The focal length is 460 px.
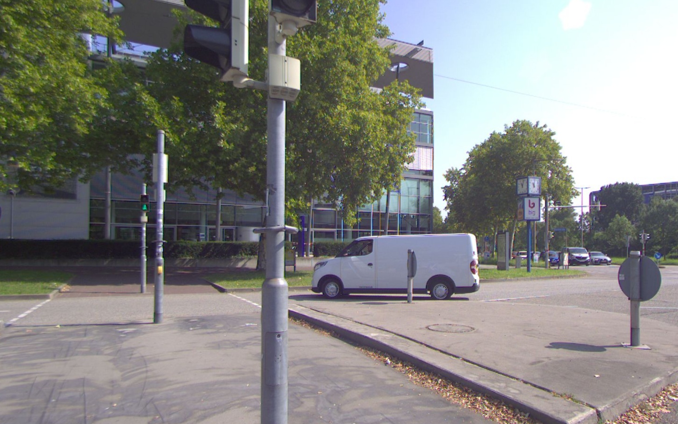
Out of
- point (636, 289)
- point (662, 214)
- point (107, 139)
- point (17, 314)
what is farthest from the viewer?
point (662, 214)

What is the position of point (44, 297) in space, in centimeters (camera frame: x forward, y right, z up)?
(1339, -828, -234)

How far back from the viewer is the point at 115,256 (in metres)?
28.0

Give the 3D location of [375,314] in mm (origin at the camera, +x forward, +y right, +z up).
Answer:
(8238, 668, -1774)

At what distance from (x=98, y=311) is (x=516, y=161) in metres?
46.8

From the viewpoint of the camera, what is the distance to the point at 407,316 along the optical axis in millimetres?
7992

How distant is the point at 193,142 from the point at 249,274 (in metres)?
5.87

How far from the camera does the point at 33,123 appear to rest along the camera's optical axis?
16.9m

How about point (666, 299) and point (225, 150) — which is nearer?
point (666, 299)

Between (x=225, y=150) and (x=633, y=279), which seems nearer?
(x=633, y=279)

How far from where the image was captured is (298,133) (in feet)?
66.2

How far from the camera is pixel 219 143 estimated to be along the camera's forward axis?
18148mm

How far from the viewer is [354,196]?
853 inches

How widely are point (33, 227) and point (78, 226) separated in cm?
292

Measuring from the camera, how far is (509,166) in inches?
1951

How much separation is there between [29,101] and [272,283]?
701 inches

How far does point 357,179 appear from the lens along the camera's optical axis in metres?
21.7

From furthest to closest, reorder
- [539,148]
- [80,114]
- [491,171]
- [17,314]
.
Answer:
[491,171]
[539,148]
[80,114]
[17,314]

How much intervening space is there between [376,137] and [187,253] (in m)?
15.9

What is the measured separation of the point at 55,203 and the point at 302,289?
2953 centimetres

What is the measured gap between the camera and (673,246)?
65.3 m

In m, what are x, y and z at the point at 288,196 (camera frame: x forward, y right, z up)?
(19.30, -2.08, 0.59)

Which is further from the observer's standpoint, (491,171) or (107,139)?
(491,171)
